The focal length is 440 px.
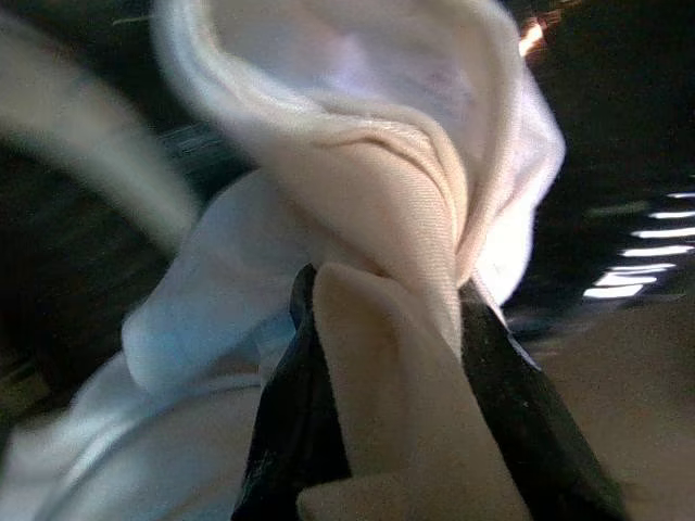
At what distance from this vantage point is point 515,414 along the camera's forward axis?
0.058 meters

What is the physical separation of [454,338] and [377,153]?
1.19 inches

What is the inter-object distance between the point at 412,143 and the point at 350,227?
17 mm

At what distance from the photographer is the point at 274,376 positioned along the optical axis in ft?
0.210

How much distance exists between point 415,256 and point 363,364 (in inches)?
0.65

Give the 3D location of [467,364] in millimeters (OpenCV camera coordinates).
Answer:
(17, 15, 61)

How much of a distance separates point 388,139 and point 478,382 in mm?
39

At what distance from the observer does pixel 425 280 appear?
62 millimetres

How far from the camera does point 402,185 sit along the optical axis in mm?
65

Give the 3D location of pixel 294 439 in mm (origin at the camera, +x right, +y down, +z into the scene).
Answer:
(-7, 24, 57)

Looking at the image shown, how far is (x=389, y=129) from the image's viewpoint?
0.071 metres

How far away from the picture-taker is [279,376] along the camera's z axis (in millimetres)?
63

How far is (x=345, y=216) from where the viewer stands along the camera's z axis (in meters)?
0.067

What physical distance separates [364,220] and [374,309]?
0.013 meters

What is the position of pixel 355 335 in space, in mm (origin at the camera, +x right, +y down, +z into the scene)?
(1, 12, 62)

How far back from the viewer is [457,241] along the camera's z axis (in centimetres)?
6.9

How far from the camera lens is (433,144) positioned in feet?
0.234
